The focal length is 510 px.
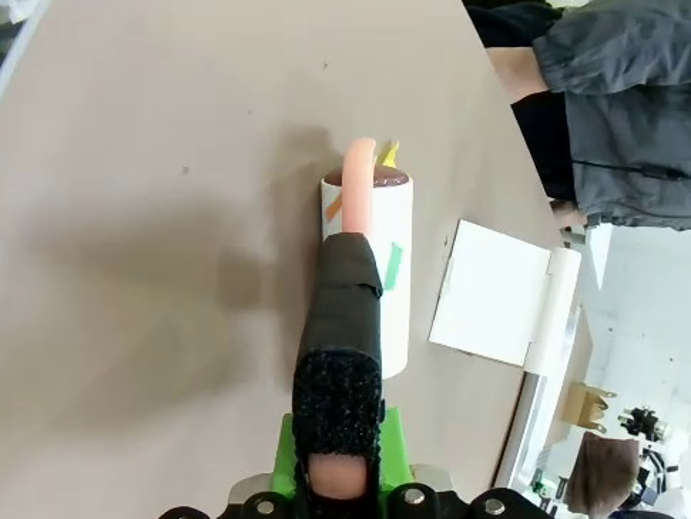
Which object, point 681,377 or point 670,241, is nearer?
point 681,377

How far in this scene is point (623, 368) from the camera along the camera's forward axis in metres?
3.813

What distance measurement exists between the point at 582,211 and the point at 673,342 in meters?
3.779

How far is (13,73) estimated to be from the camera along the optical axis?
0.124 meters

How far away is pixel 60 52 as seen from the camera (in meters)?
0.136

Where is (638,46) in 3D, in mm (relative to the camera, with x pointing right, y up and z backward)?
(336, 254, -495)

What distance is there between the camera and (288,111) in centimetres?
22.9

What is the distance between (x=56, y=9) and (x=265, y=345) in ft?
0.569

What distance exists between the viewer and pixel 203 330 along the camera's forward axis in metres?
0.208

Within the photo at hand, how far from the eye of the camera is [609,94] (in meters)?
0.577

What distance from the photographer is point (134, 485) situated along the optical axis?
7.29 inches

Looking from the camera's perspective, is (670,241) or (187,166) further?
(670,241)

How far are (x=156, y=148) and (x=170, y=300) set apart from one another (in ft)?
0.191

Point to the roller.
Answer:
(372, 265)

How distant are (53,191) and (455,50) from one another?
312mm

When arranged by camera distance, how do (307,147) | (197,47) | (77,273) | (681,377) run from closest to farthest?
1. (77,273)
2. (197,47)
3. (307,147)
4. (681,377)

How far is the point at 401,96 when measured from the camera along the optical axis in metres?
0.309

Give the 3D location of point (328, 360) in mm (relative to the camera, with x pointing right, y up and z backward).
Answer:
(-4, -21, -105)
